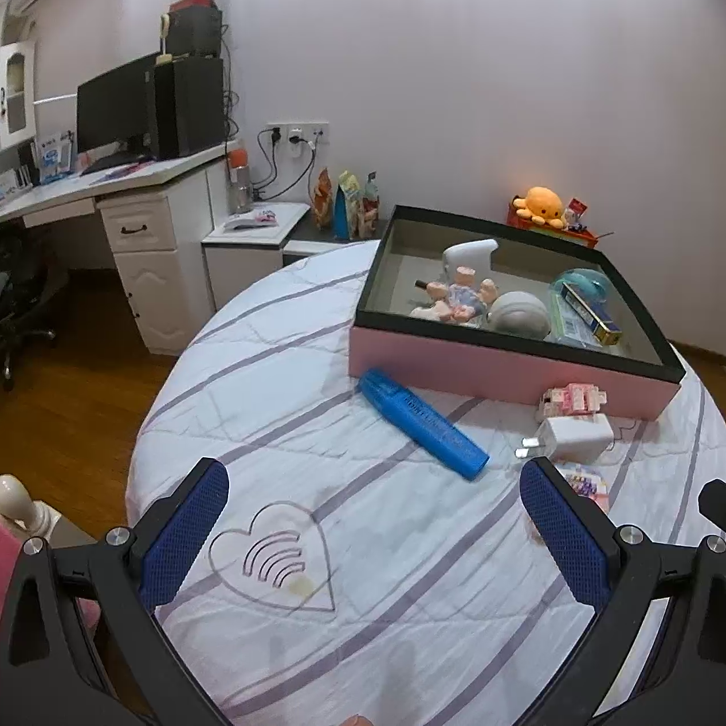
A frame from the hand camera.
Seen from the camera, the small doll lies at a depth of 25 centimeters.
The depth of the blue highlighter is 22 centimeters.
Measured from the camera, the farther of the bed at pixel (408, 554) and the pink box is the pink box.
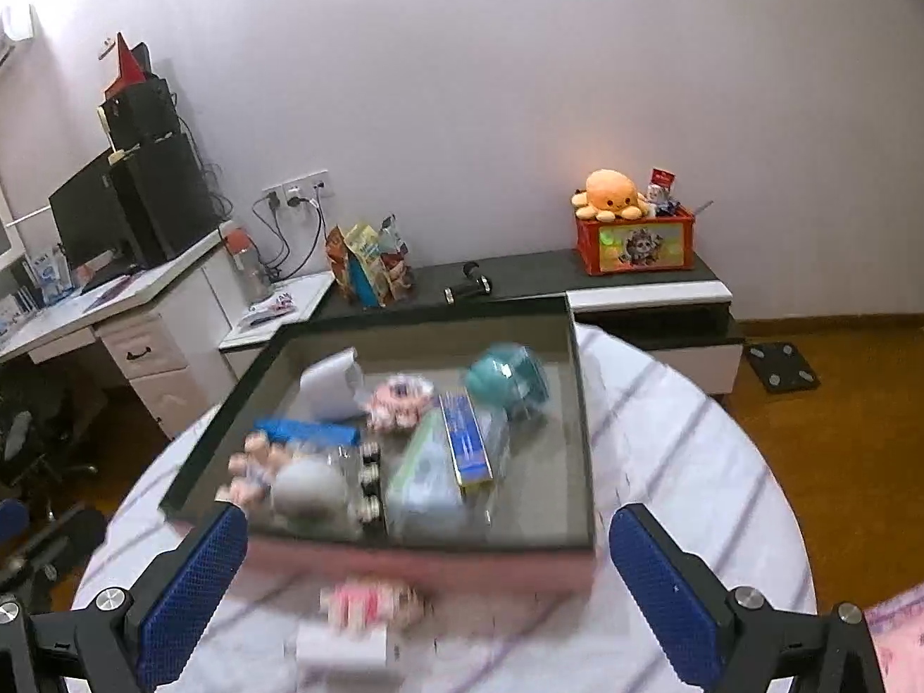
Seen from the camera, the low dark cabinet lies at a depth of 101 centimeters.
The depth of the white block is 18 centimeters.
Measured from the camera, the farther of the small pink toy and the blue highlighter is the blue highlighter.
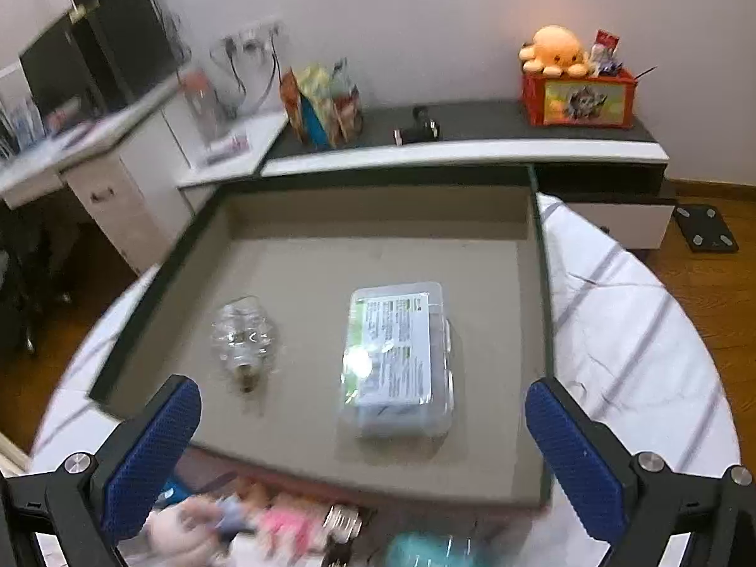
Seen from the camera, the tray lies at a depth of 20 centimeters.
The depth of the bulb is 25 centimeters.
